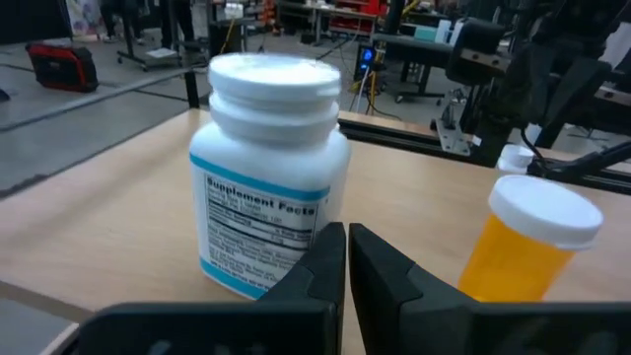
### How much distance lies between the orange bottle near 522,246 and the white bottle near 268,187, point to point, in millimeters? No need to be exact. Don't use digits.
Seventy-two millimetres

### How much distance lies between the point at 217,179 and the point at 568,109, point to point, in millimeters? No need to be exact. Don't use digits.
Three hundred twenty-six millimetres

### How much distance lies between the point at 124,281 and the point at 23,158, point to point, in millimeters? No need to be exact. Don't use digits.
Two thousand six hundred twenty-seven millimetres

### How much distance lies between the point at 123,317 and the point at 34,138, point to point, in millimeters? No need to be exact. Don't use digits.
Three thousand two millimetres

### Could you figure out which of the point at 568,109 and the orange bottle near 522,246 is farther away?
The point at 568,109

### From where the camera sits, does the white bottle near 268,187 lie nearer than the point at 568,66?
Yes

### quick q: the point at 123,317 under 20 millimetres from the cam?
No

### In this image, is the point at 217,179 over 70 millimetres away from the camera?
Yes

